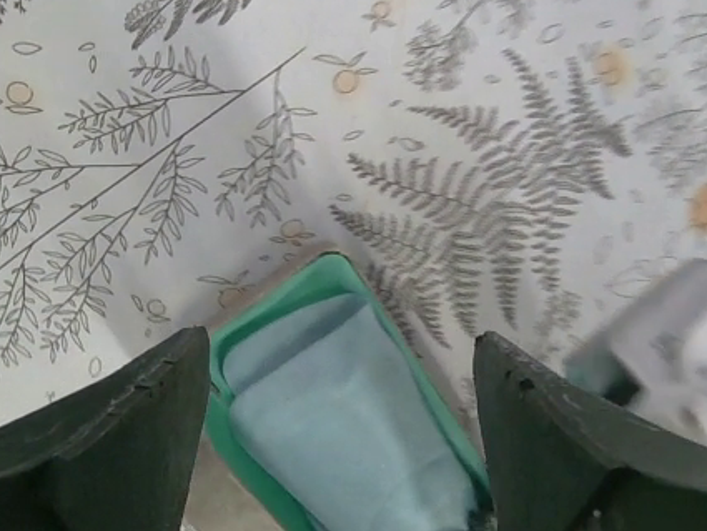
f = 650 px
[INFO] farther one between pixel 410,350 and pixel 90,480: pixel 410,350
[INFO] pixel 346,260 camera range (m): 0.242
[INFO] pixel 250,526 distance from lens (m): 0.250
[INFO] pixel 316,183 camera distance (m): 0.236
